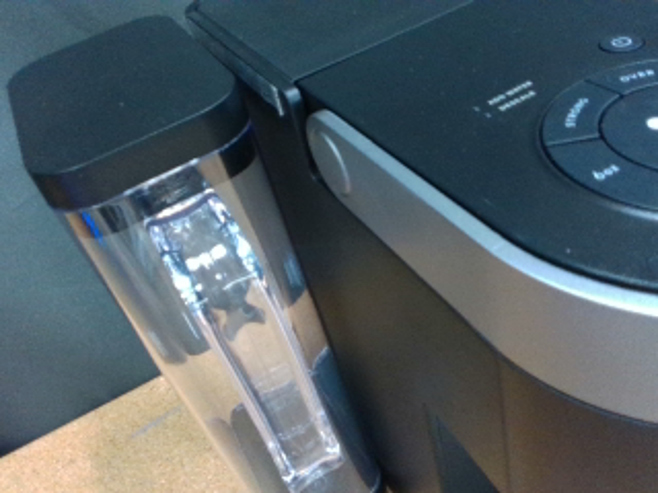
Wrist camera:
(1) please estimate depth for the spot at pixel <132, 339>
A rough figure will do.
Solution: It's roughly 51 cm from the lens.
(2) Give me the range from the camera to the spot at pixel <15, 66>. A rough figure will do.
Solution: Around 38 cm.
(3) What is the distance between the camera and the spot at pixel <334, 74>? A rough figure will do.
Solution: It's about 21 cm away.
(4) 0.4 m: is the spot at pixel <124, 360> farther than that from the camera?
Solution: yes
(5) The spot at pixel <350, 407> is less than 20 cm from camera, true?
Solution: no
